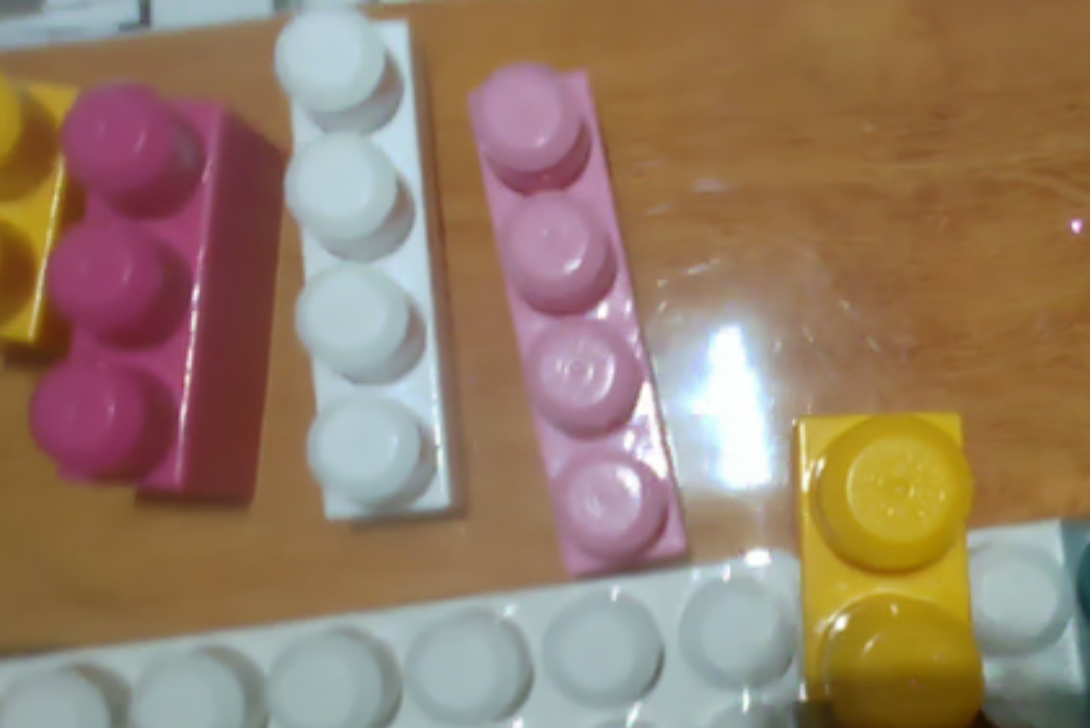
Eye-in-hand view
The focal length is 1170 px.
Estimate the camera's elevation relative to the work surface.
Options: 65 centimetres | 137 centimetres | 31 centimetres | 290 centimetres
31 centimetres
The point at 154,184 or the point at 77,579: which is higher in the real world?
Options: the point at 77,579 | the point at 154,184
the point at 154,184
